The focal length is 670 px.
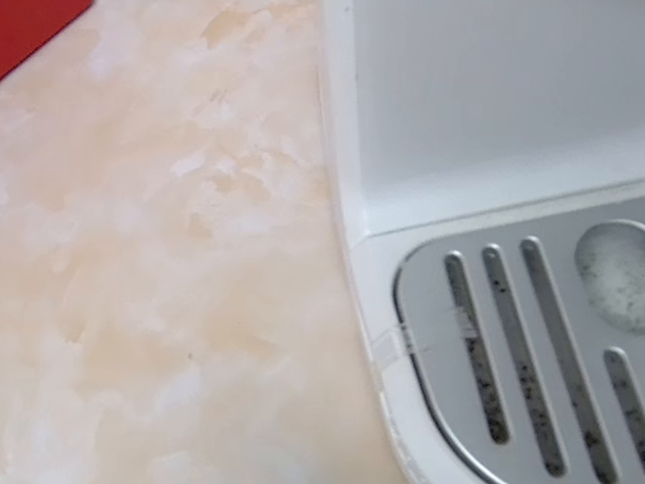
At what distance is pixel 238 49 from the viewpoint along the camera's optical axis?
0.263m

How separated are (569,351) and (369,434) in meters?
0.052

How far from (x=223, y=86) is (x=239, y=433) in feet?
0.416

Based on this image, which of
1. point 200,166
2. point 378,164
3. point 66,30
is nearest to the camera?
point 378,164

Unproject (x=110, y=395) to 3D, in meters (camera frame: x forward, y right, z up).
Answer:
(0.193, -0.066, -0.044)

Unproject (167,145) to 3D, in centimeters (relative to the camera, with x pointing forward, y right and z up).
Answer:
(24.3, -5.8, 3.3)

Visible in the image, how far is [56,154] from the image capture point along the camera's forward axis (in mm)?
247

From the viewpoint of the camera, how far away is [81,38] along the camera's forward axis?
0.280m

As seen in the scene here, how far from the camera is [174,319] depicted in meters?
0.205

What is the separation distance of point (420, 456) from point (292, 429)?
0.043m

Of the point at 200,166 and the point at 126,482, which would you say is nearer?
the point at 126,482

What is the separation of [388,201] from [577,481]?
0.251ft

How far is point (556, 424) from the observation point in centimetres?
15.4

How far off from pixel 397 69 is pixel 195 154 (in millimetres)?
102

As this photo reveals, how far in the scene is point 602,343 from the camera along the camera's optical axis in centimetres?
16.3

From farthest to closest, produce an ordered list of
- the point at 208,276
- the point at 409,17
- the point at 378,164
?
the point at 208,276 > the point at 378,164 > the point at 409,17

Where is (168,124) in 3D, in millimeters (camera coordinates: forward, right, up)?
(248, -59, 41)

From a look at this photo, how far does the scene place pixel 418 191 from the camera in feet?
0.599

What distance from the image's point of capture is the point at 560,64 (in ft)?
0.543

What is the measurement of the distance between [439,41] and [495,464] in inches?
3.38

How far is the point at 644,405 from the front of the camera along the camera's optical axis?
15.5 cm

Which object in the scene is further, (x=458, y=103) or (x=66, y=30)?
(x=66, y=30)

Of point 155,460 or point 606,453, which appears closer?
point 606,453
